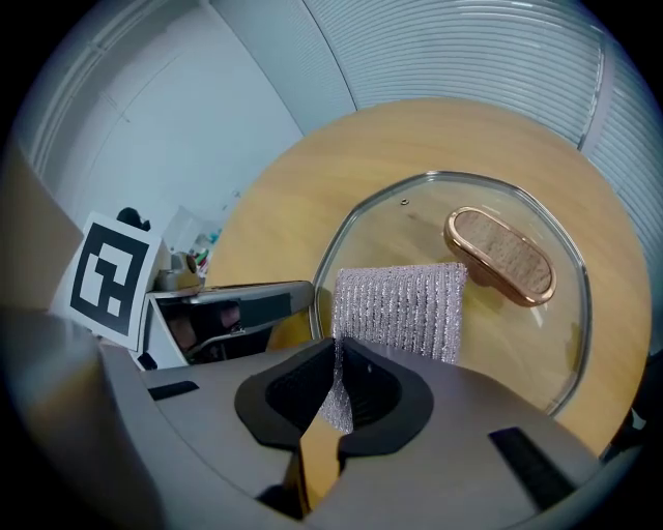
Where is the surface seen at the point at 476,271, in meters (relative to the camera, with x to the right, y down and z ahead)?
(0.077, 0.004, 0.070)

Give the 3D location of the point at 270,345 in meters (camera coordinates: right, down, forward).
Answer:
(-0.081, 0.097, 0.169)

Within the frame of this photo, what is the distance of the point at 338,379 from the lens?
0.104m

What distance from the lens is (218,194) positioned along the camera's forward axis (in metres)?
1.580

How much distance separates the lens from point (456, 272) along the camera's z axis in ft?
0.313

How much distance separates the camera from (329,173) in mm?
283

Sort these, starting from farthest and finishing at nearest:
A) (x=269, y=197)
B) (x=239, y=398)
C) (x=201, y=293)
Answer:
(x=269, y=197), (x=201, y=293), (x=239, y=398)

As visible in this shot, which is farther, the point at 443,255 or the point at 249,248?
the point at 249,248

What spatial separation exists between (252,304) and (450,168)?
29.4 cm

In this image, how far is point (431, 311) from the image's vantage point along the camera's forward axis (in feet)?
0.324

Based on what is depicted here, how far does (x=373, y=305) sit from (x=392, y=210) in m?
0.128

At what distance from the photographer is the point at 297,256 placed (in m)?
0.214

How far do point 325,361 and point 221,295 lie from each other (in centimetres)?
8.0

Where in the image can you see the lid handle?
(498, 253)

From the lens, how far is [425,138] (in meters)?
0.232

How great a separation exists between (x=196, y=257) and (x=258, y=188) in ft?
4.349

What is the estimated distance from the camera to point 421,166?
20.2 centimetres

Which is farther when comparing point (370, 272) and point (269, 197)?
point (269, 197)
